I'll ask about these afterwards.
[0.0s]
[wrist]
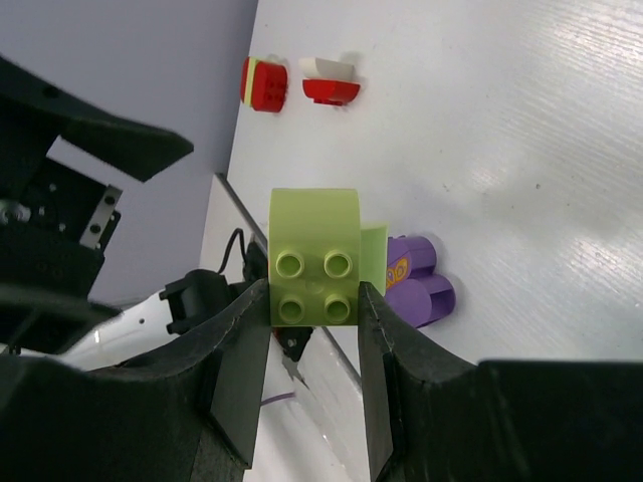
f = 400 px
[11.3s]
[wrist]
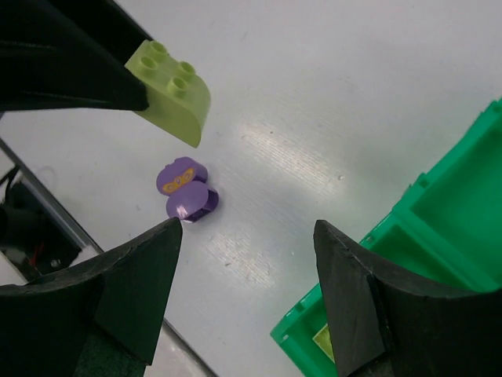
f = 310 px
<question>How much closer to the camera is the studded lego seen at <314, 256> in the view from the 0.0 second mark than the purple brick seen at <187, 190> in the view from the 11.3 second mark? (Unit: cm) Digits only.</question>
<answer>25.6</answer>
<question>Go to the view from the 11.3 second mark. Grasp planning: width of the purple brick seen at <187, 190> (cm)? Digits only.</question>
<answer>4.7</answer>
